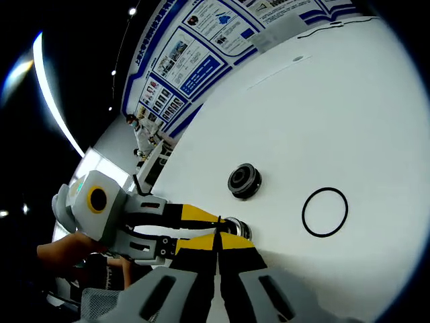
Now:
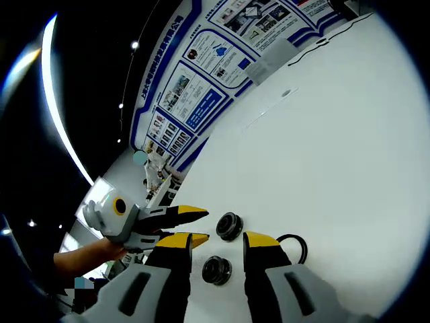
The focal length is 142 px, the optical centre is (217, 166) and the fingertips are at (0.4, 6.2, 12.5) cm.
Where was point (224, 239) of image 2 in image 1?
[239, 196]
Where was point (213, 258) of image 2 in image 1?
[229, 219]
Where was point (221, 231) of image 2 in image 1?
[235, 186]
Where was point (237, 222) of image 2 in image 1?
[256, 176]
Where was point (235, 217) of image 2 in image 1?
[254, 170]
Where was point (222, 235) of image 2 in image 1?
[237, 191]
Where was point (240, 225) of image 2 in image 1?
[258, 180]
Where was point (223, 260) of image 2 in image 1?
[241, 223]
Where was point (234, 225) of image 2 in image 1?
[253, 179]
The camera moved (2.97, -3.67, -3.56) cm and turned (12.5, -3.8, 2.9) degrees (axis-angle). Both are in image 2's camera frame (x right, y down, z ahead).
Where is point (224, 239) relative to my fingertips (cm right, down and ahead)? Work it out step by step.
Match in image 1: (239, 196)
Lens distortion: small
Corrected for the turn = (239, 196) rotated by (-12.5, 3.8, -2.9) degrees = (253, 230)
Parallax in x = 253 - 224 = 29 px
Pixels from centre = 253 - 217 = 36 px
Depth = (focal length * move right - pixels from centre * move ahead) / parallax = (142 * 2.97 - 36 * (-3.56)) / 29 = (421.74 - (-128.16)) / 29 = 549.9 / 29 = 19.0 cm
Right of the camera: about 1.0 cm
Down from the camera: about 10.7 cm
Offset = (right, down, depth) - fingertips = (1.0, 10.7, 19.0) - (0.4, 6.2, 12.5) = (0.6, 4.5, 6.5) cm
Is that point where the fingertips would close? no
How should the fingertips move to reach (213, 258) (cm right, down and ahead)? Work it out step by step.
Match in image 1: (229, 219)
Lens distortion: noticeable, but triangulation still works here
Corrected for the turn = (229, 219) rotated by (-12.5, 3.8, -2.9) degrees = (244, 258)
Parallax in x = 244 - 213 = 31 px
Pixels from centre = 244 - 217 = 27 px
Depth = (focal length * move right - pixels from centre * move ahead) / parallax = (142 * 2.97 - 27 * (-3.56)) / 31 = (421.74 - (-96.12)) / 31 = 517.86 / 31 = 16.7 cm
Right of the camera: about -0.5 cm
Down from the camera: about 12.6 cm
Offset = (right, down, depth) - fingertips = (-0.5, 12.6, 16.7) - (0.4, 6.2, 12.5) = (-0.9, 6.4, 4.2) cm
Is that point where the fingertips would close? no
